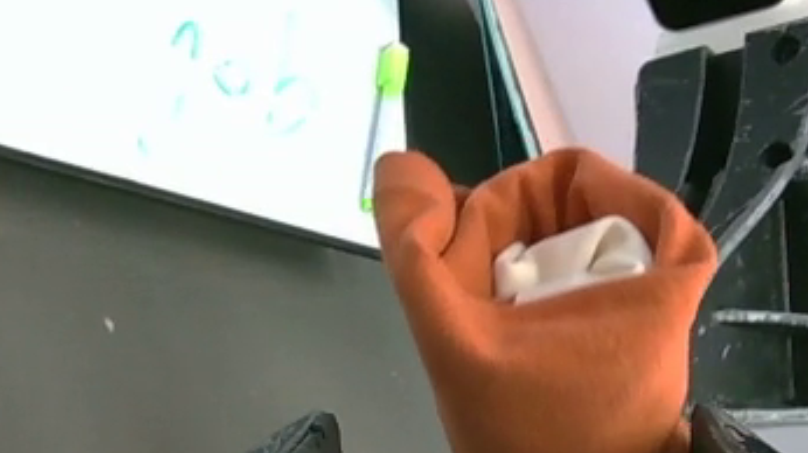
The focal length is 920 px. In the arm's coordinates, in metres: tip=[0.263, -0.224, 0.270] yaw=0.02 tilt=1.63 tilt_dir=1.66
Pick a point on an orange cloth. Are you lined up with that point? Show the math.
Orange cloth: pixel (556, 391)
Going straight down, the gripper lands at: (510, 429)
Error right in the image ≈ -0.012 m, ignoring height (the point only appears right of the landing spot because of the viewpoint)
Error up in the image ≈ -0.010 m, ignoring height (the point only appears above the landing spot because of the viewpoint)
Image right, in the arm's axes = (cos(yaw), sin(yaw)) = (cos(0.02), sin(0.02)) = (1.000, 0.020)
Image up, in the arm's axes = (-sin(yaw), cos(yaw)) = (-0.020, 1.000)
Move = error right × image right + error up × image up = -0.012 × (1.000, 0.020) + (-0.010) × (-0.020, 1.000) = (-0.012, -0.010) m
New position = tip + move = (0.263, -0.224) + (-0.012, -0.010) = (0.251, -0.234) m
Length of the move = √((-0.012)² + (-0.010)²) = 0.016 m
Lined up (within 0.02 m)? 0.016 < 0.02, so yes
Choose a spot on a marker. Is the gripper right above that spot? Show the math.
Marker: pixel (391, 75)
Going straight down, the gripper lands at: (510, 429)
Error right in the image ≈ 0.069 m, ignoring height (the point only appears left of the landing spot because of the viewpoint)
Error up in the image ≈ 0.383 m
Image right, in the arm's axes = (cos(yaw), sin(yaw)) = (cos(0.02), sin(0.02)) = (1.000, 0.020)
Image up, in the arm's axes = (-sin(yaw), cos(yaw)) = (-0.020, 1.000)
Move = error right × image right + error up × image up = 0.069 × (1.000, 0.020) + 0.383 × (-0.020, 1.000) = (0.061, 0.384) m
New position = tip + move = (0.263, -0.224) + (0.061, 0.384) = (0.324, 0.160) m
Length of the move = √(0.061² + 0.384²) = 0.389 m
Lined up (within 0.02 m)? 0.389 ≥ 0.02, so no
